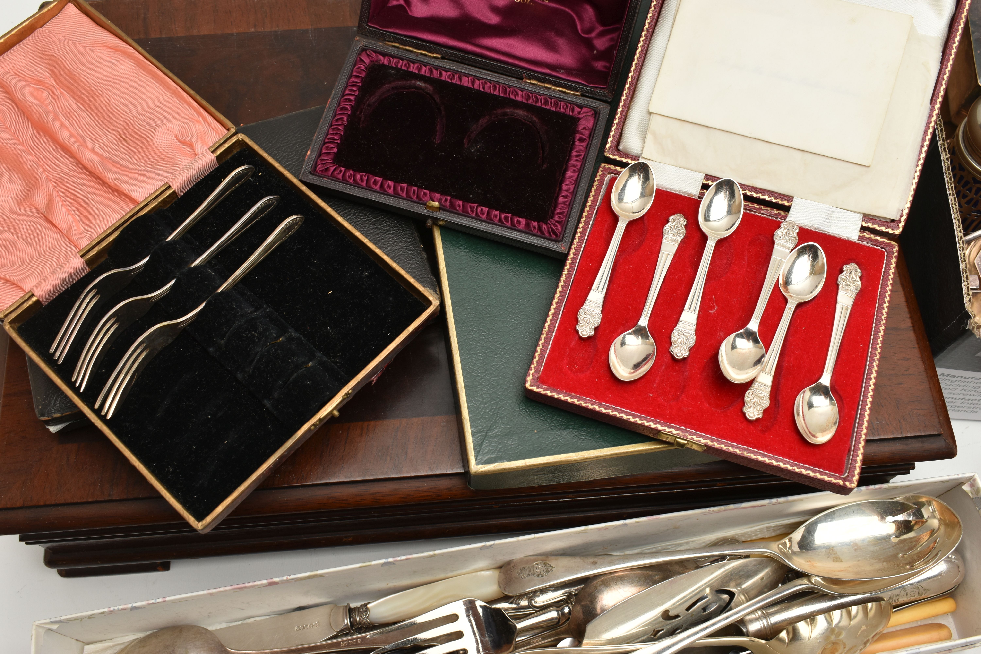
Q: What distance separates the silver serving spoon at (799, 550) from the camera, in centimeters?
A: Approx. 44.8 cm.
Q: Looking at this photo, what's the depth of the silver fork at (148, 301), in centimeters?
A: Approx. 44.9 cm.
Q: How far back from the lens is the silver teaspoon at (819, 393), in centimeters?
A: Approx. 43.7 cm.
